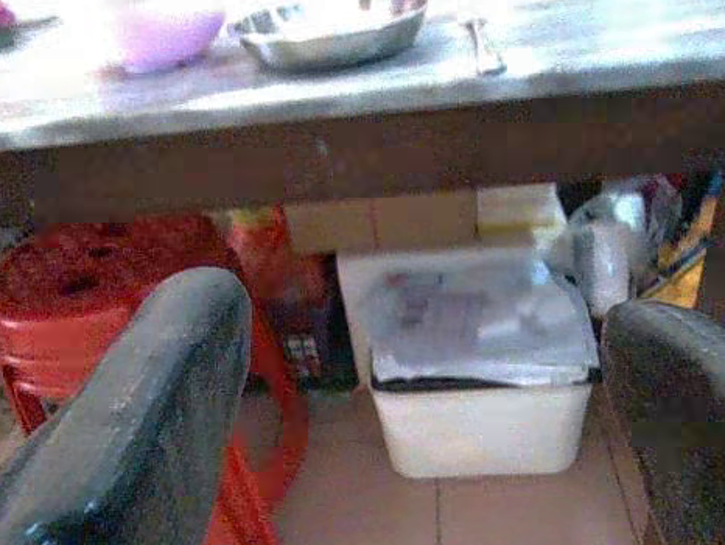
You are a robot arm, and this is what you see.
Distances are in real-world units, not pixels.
What's the as-the-crow-flies distance from point (133, 351) to point (689, 70)? Reply in plain English.
The distance separating point (133, 351) and point (689, 70) is roughly 16.5 in.

How far into the scene is point (517, 246), counting from the camera? Reply in plain English.
From where the picture was taken, point (517, 246) is about 40.5 in away.

How far away from the viewer does point (140, 170) sit? Reply in plain English.
From the viewpoint of this photo, point (140, 170) is 19.4 in away.

Which is closest to the camera between point (689, 70) and point (341, 168)? Reply in plain English.
Looking at point (689, 70) and point (341, 168), the camera sits closer to point (689, 70).

If I'm looking through this camera, how far away is point (164, 362)? Reply in plain English.
The camera sees point (164, 362) at a depth of 2.9 in.

